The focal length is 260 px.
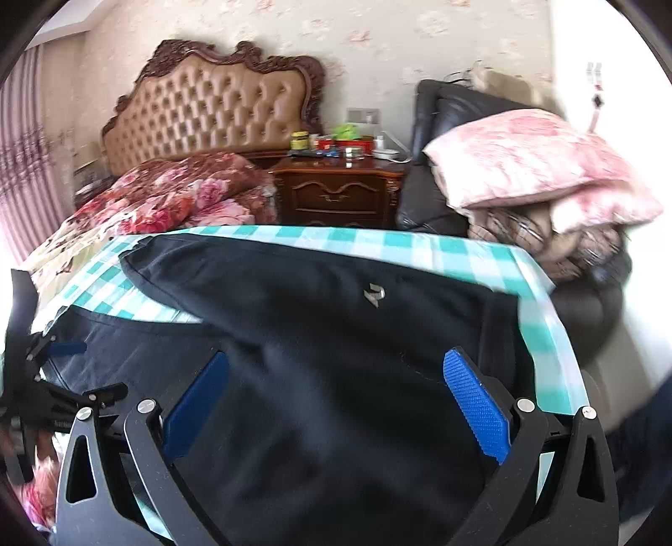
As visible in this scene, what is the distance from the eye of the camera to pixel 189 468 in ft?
0.57

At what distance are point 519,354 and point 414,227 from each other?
16.75 inches

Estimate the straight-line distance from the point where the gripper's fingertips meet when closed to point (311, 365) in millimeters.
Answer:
143

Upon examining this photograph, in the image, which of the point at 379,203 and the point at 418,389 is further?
the point at 379,203

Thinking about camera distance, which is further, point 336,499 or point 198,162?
point 198,162

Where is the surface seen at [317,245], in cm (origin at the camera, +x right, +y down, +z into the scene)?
(-3.9, -6.4, 49.3)

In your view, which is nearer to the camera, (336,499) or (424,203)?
(336,499)

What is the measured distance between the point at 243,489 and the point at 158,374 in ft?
0.63

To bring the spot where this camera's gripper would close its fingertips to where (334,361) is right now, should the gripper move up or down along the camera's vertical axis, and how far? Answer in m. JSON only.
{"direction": "down", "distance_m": 0.050}

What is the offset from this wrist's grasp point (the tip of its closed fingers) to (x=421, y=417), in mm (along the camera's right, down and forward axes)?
(76, 92, 79)

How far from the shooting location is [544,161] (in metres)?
0.43

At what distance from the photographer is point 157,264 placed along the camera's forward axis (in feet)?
1.53

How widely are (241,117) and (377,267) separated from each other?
4.458 ft

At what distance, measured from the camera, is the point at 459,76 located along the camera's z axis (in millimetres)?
864

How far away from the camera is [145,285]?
0.41 m

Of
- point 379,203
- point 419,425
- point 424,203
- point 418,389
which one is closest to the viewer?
point 419,425

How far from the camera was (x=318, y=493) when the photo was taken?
16.5 centimetres

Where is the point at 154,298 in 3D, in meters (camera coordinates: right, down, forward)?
(-0.333, 0.037, 0.387)

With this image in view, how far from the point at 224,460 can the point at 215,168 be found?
4.174 feet

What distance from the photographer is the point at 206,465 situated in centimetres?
18.1

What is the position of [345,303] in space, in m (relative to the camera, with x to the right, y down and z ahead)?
(0.010, 0.034, 0.349)

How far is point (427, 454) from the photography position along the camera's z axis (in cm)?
18.1

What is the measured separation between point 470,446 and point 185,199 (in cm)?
111.7

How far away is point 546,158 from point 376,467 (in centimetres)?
69.7

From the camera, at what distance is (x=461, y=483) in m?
0.15

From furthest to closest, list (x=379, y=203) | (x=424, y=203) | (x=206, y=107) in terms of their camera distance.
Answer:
1. (x=206, y=107)
2. (x=379, y=203)
3. (x=424, y=203)

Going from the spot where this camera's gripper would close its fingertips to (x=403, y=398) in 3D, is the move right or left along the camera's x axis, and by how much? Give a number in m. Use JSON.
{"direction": "right", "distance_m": 0.061}
